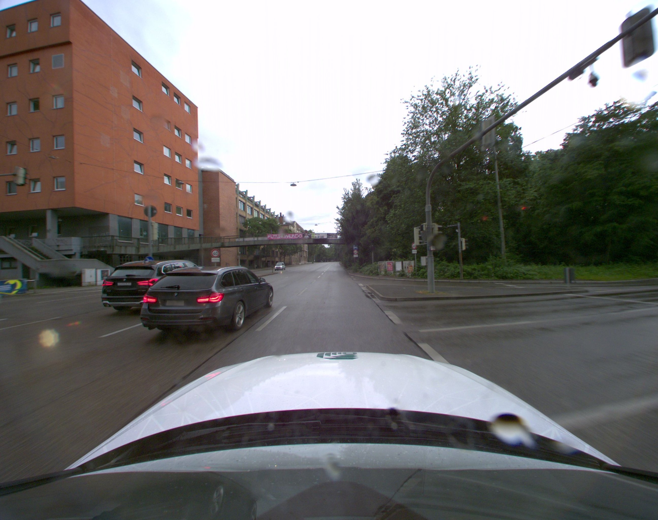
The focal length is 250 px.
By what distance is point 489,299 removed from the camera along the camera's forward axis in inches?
385

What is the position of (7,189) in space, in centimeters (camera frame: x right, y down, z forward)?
(-3261, -683, 2463)

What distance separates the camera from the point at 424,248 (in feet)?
85.9

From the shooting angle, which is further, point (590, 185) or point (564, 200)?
point (564, 200)

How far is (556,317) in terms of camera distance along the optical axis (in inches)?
269

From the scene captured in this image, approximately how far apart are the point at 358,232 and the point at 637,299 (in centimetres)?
2335

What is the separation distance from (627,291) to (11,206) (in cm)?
4803

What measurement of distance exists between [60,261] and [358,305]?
26.2 metres

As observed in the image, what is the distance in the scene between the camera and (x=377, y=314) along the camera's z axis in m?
7.08

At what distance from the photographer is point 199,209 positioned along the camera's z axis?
4508 cm

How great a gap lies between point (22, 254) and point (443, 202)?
38923 mm

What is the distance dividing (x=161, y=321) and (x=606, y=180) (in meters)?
40.9

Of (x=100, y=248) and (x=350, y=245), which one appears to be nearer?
(x=100, y=248)

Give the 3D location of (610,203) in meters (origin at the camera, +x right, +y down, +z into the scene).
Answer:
(28.87, -5.65, 25.64)

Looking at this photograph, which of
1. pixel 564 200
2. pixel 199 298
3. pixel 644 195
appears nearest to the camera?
pixel 199 298

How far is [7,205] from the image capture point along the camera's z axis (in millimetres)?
24573

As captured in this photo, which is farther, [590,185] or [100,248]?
[590,185]

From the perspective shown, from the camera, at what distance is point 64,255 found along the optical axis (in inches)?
931

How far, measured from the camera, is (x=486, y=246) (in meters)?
25.8

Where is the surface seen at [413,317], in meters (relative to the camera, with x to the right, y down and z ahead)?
(2.19, 1.58, 6.70)

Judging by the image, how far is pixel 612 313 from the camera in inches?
283

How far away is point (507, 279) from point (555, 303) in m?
10.5

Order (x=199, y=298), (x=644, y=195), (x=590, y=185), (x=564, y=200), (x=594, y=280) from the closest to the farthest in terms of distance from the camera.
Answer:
1. (x=199, y=298)
2. (x=594, y=280)
3. (x=644, y=195)
4. (x=590, y=185)
5. (x=564, y=200)
